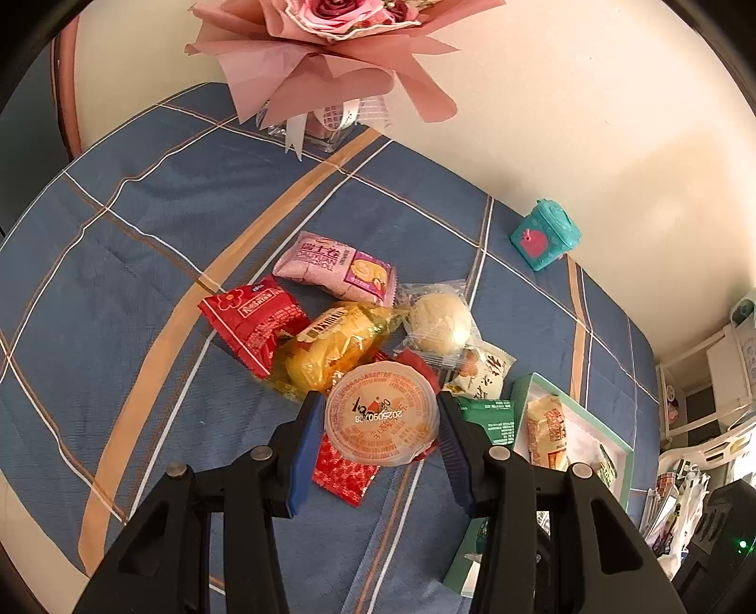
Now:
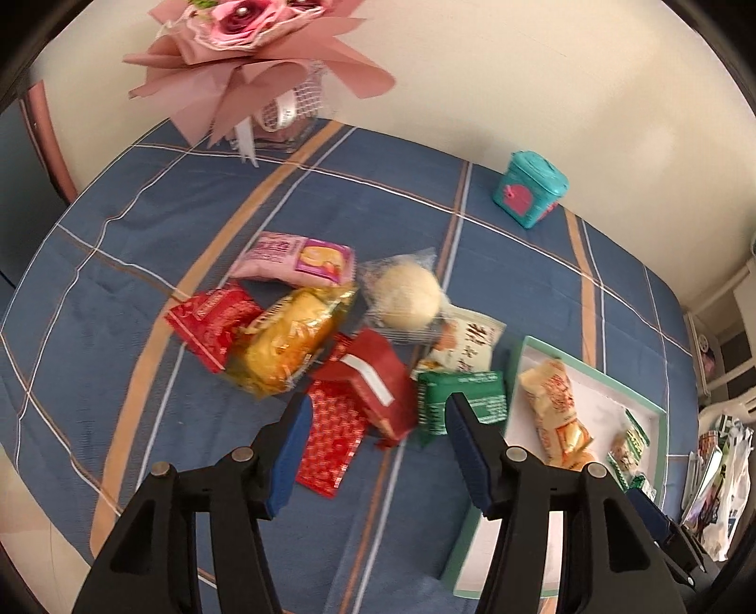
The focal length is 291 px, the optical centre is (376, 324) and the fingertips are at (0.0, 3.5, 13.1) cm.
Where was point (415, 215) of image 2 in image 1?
[445, 242]
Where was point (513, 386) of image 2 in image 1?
[521, 414]
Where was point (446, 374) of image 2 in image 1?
[472, 399]
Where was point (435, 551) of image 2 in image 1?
[441, 556]
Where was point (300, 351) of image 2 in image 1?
[348, 364]
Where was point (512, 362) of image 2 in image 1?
[518, 394]
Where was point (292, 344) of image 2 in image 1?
[343, 357]
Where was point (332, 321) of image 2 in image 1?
[378, 339]
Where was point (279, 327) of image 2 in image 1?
[335, 339]
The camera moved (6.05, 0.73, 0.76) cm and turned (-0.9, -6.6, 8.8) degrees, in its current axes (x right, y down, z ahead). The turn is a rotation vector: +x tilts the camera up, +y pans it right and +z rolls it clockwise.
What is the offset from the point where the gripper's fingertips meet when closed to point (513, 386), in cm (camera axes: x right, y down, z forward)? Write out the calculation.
Same point in image 1: (521, 414)
Lens distortion: too large to triangulate
Estimated depth ≈ 21.3 cm
Right of the camera ≈ 11.1 cm
Down from the camera ≈ 5.0 cm
Offset = (right, down, depth) - fingertips = (11.1, 5.0, 21.3) - (0.0, 3.5, 13.1) = (11.1, 1.5, 8.2) cm
Would closing now pinch that exact spot? no
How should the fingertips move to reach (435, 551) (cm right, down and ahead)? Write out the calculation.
Same point in image 1: (441, 556)
Lens distortion: too large to triangulate
Estimated depth ≈ 17.2 cm
Right of the camera ≈ 4.6 cm
Down from the camera ≈ 17.7 cm
Offset = (right, down, depth) - fingertips = (4.6, 17.7, 17.2) - (0.0, 3.5, 13.1) = (4.6, 14.2, 4.1) cm
Would closing now pinch that exact spot? no
